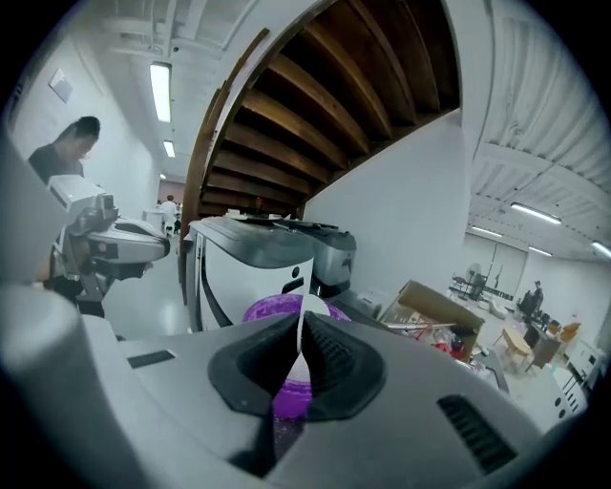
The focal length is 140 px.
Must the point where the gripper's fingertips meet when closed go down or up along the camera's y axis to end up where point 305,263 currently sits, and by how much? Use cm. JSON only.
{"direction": "down", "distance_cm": 4.5}

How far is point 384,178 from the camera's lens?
4.122 ft

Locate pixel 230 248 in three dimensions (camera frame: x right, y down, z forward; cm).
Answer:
(-26.3, 2.1, 46.5)

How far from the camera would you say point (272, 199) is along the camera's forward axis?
67.94 inches

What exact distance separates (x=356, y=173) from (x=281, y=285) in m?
1.434

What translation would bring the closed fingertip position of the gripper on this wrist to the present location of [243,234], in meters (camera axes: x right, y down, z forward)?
(-0.222, -0.083, 0.396)

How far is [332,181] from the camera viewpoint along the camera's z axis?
162.1cm

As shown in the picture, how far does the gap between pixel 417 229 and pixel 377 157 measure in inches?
32.44

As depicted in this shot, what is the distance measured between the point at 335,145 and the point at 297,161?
0.412 metres

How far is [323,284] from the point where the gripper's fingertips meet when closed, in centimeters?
101.8

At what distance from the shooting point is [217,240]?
0.492m

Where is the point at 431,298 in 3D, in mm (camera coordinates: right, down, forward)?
(740, 331, 664)

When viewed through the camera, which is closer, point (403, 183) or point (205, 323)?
point (205, 323)

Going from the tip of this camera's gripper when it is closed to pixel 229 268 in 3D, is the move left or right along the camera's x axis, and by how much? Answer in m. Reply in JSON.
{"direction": "left", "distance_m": 0.262}

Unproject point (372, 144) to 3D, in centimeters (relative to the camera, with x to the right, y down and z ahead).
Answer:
(69.1, -102.0, 125.0)

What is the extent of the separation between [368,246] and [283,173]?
1.194 metres

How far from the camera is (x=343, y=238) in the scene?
1126 millimetres

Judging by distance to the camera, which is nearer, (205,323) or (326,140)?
(205,323)

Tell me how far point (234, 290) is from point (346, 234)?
0.938m

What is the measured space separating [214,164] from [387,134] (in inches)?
61.72

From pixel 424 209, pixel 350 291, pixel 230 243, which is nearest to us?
pixel 230 243

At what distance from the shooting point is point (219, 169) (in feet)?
3.685

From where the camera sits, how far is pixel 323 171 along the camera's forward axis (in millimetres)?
1532

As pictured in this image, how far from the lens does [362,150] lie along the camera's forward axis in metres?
1.240

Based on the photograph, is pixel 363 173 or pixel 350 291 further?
pixel 350 291

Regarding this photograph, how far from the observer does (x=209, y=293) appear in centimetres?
51.6

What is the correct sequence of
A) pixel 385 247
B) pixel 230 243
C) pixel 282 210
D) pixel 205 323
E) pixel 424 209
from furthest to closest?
pixel 282 210 > pixel 385 247 > pixel 424 209 > pixel 205 323 > pixel 230 243
